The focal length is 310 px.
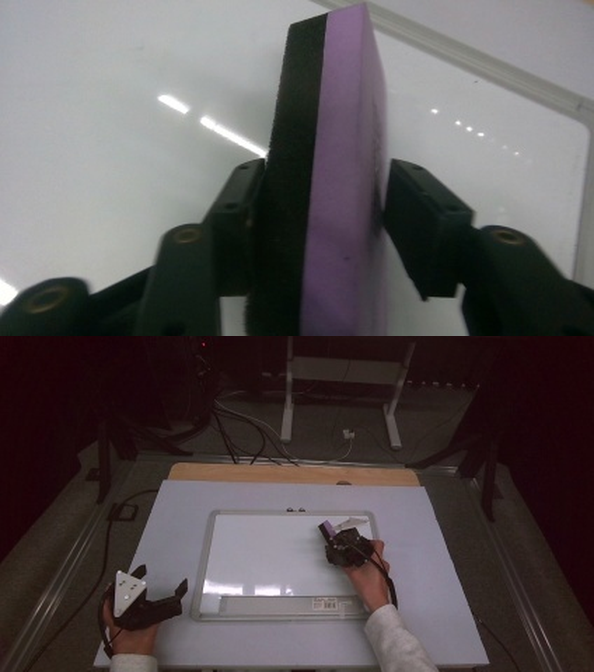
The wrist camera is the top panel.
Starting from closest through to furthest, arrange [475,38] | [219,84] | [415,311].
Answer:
[415,311]
[219,84]
[475,38]

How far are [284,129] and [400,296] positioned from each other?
0.082 metres

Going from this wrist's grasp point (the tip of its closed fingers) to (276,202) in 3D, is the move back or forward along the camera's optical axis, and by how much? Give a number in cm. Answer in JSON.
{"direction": "back", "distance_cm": 2.8}

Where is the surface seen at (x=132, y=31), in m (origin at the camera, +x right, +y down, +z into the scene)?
(-0.086, -0.071, 0.158)

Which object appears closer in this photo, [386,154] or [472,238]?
[472,238]

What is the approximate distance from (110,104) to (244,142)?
6.5 cm

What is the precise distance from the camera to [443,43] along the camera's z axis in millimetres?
173

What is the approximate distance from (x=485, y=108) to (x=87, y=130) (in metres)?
0.194

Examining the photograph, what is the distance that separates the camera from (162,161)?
13.2 cm

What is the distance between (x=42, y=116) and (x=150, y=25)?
0.225 ft

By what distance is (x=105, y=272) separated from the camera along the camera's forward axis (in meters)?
0.114

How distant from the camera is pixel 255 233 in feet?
0.260

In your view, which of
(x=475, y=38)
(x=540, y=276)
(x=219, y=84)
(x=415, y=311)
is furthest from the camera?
(x=475, y=38)

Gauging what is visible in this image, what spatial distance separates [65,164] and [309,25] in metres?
0.116

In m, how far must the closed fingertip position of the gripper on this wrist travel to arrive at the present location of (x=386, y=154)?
0.036

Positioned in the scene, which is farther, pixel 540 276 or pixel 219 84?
pixel 219 84

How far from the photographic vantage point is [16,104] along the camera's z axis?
0.136 m

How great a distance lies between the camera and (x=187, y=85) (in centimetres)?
14.8

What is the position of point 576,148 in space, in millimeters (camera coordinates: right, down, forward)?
(143, -10, 155)

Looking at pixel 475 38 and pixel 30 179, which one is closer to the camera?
pixel 30 179

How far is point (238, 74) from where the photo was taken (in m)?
0.153

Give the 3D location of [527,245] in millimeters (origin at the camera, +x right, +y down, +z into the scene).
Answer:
(48, 16, 63)

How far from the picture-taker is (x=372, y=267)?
83 mm

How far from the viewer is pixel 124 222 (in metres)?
0.121

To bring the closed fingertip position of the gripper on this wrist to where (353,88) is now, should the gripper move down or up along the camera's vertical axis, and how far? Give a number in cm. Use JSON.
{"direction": "up", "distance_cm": 3.0}

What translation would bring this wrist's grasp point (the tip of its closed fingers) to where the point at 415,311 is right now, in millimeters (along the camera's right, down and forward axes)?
(38, 50, 7)
